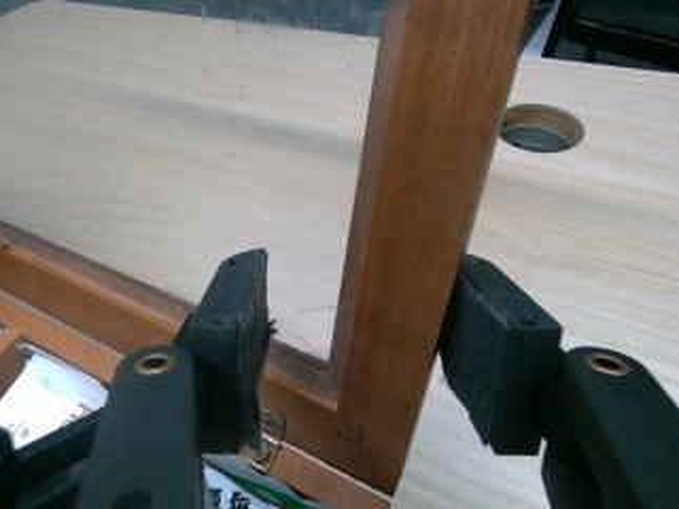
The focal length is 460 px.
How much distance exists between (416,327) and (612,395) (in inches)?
1.21

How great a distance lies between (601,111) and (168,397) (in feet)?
1.017

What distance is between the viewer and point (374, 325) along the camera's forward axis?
85 millimetres

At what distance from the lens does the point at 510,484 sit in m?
0.158

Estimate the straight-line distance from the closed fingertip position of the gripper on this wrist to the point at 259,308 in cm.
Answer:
3.1

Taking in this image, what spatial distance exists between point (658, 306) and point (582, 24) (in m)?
0.819

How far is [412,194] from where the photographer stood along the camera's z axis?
0.076 m

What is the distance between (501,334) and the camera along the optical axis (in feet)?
0.240

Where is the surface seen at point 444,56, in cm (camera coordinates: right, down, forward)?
(1.5, -2.9, 6.8)

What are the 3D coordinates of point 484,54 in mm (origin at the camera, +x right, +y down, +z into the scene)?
(21, -29, 67)

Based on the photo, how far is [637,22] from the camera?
2.580 ft

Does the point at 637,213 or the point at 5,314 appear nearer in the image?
the point at 5,314

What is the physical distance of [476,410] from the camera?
0.083m

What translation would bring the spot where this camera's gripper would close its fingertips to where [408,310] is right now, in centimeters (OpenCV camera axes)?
(1.0, 0.4, -3.0)

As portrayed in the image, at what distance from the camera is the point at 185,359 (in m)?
0.067

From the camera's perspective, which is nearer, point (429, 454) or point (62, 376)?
point (62, 376)

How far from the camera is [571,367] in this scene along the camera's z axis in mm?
69

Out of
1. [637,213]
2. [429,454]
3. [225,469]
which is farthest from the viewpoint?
[637,213]

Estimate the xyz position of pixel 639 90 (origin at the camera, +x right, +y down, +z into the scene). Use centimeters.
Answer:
(18.7, -10.3, 29.9)

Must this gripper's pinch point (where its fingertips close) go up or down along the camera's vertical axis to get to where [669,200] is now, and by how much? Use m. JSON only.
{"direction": "up", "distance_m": 0.033}

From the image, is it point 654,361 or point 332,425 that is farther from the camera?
point 654,361

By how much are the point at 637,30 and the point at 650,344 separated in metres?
0.811

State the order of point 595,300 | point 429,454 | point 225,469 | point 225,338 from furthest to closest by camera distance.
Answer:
point 595,300 → point 429,454 → point 225,469 → point 225,338

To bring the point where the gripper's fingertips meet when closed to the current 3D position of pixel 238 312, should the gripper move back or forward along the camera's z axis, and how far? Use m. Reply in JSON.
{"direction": "back", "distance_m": 0.037}

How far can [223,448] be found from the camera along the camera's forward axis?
0.076 metres

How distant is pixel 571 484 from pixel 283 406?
0.053 m

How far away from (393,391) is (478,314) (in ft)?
0.071
